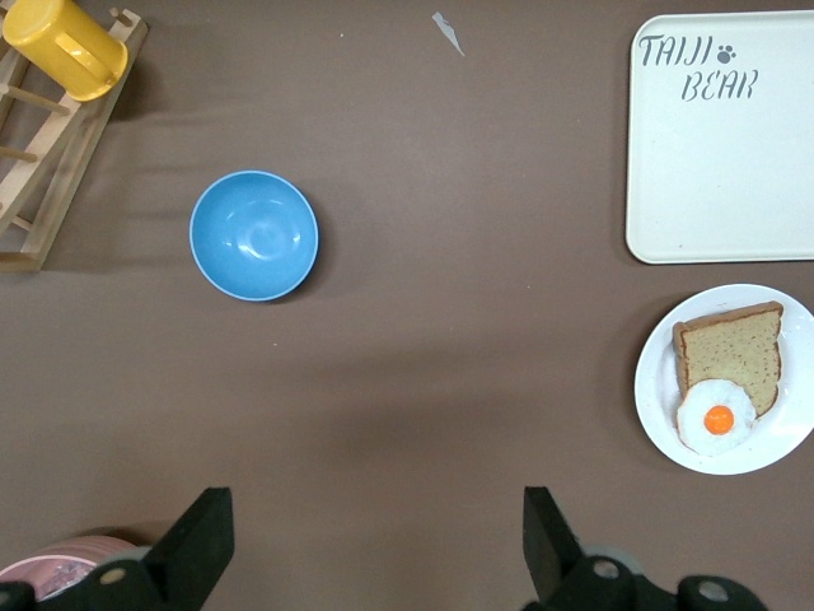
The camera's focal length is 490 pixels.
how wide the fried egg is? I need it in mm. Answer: 80 mm
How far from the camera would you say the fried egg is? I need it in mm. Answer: 549 mm
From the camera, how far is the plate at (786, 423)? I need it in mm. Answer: 562 mm
